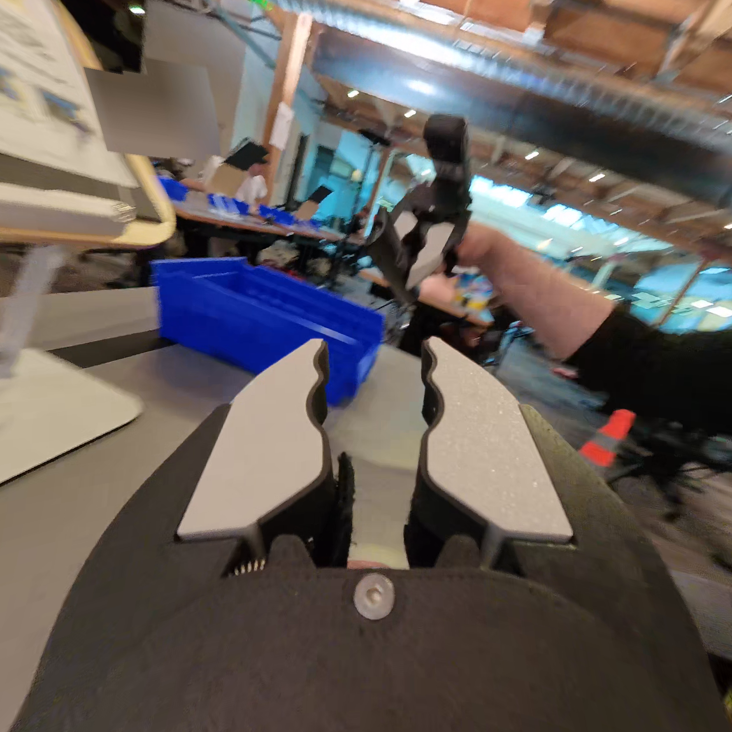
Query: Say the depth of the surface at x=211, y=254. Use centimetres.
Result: Looking through the camera, the surface at x=211, y=254 is about 285.6 centimetres away.
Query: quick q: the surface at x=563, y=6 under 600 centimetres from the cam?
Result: Yes
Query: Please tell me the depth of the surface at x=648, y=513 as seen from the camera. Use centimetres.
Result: The z-distance from the camera to the surface at x=648, y=513 is 209.9 centimetres.
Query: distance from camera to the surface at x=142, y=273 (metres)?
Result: The surface at x=142, y=273 appears at a camera distance of 2.288 metres.
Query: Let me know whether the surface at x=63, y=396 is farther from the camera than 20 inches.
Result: No
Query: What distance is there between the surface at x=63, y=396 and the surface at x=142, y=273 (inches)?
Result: The 3D distance between the surface at x=63, y=396 and the surface at x=142, y=273 comes to 95.4 inches.
